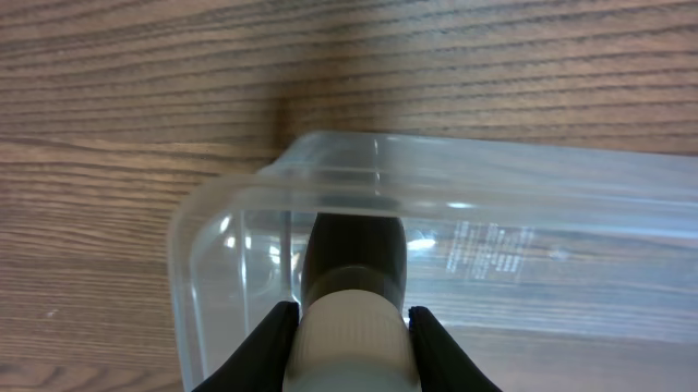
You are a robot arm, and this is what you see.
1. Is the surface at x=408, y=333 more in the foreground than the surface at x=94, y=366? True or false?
true
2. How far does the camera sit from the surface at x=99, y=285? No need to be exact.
21 centimeters
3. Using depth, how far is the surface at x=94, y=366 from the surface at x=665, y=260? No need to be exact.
36 centimeters
